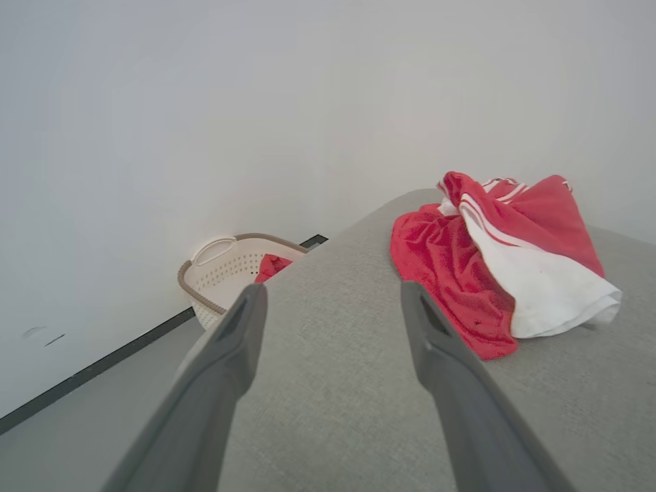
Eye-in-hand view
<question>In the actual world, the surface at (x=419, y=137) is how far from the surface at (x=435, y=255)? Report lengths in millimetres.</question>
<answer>497mm</answer>
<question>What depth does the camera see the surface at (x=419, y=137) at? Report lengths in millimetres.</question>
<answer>714mm</answer>
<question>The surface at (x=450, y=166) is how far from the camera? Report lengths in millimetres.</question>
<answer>702mm</answer>
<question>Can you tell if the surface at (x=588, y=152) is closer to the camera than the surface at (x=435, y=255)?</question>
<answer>No</answer>
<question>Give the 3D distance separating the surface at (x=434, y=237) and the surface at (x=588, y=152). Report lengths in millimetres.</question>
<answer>450mm</answer>
